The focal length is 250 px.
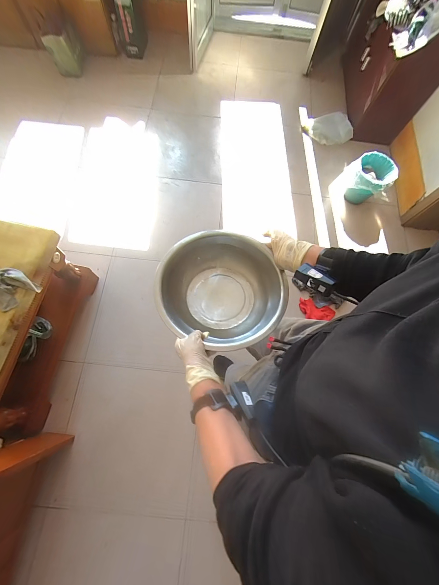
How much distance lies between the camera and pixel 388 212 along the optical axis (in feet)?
4.963

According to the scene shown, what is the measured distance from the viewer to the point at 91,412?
3.768ft

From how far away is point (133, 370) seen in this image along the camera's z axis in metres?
1.201

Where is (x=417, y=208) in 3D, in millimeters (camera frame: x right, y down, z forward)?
(1137, -482, 1421)

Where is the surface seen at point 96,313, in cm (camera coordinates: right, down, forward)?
(-64.6, 11.2, 130.1)

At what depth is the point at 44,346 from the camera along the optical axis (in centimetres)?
112.3

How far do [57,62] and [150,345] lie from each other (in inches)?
81.92

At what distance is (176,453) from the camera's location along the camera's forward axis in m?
1.132

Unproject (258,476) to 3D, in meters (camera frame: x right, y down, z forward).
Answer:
(0.039, 0.186, 0.250)

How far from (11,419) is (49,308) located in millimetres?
459

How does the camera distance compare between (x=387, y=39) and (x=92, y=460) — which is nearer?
(x=92, y=460)

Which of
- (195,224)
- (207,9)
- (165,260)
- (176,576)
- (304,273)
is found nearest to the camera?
(304,273)

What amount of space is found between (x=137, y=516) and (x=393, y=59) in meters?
2.544

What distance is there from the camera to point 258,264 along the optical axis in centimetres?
65.9

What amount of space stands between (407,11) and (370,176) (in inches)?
32.97

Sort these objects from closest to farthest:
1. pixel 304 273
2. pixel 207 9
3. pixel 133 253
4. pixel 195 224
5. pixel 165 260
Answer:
pixel 304 273 < pixel 165 260 < pixel 133 253 < pixel 195 224 < pixel 207 9

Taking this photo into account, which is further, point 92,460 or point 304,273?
point 92,460

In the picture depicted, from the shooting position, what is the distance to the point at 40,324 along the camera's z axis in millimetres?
1102

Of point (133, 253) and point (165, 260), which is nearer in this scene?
point (165, 260)

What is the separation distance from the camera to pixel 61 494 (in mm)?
1035

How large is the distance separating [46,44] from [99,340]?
6.514 ft

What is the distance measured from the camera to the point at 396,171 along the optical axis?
1.383m

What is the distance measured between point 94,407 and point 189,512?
0.609 meters
